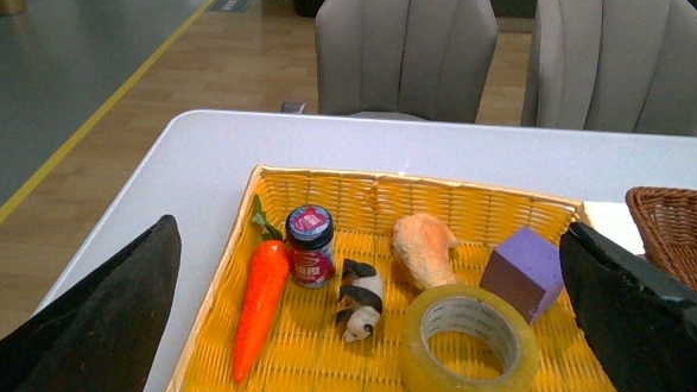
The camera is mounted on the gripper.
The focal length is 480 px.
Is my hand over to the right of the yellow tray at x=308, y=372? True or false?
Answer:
True
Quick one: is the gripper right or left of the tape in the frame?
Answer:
Left
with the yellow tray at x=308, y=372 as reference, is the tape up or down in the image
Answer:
Up
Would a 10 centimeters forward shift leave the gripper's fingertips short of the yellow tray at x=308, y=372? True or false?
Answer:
True
